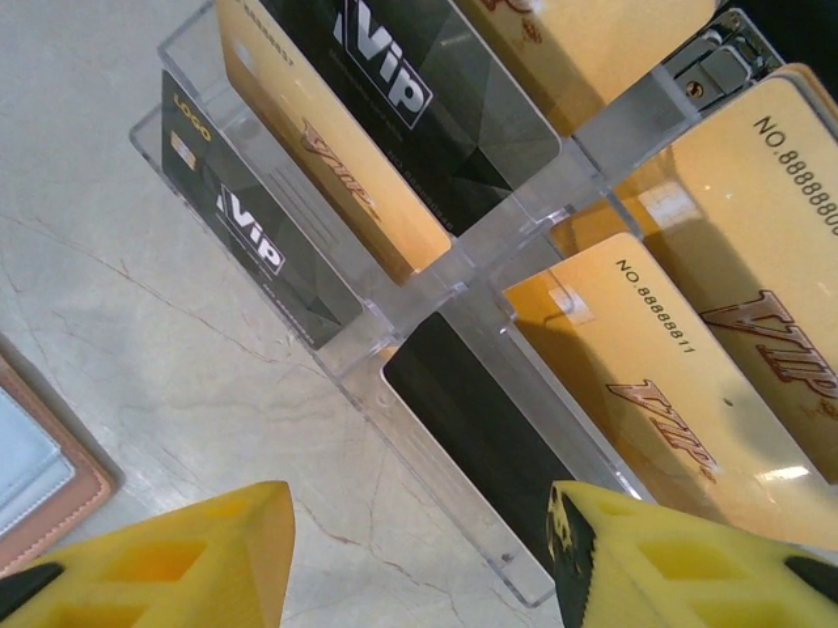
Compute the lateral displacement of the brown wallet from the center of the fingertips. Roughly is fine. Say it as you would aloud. left one hundred twenty millimetres
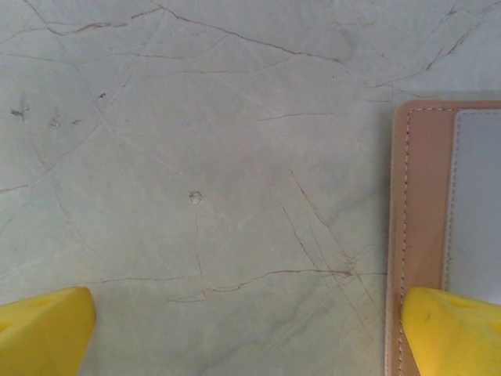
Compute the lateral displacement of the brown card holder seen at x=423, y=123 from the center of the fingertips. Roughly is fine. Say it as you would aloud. right fifty-four millimetres
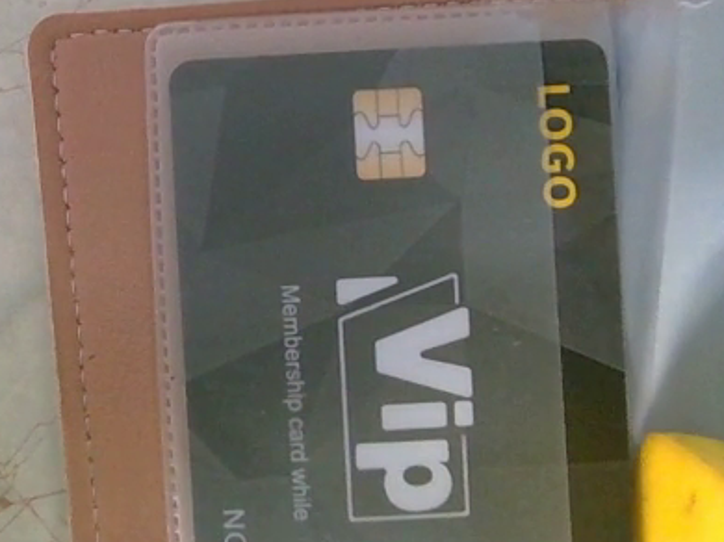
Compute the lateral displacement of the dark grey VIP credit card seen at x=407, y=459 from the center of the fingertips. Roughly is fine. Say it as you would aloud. right seventeen millimetres
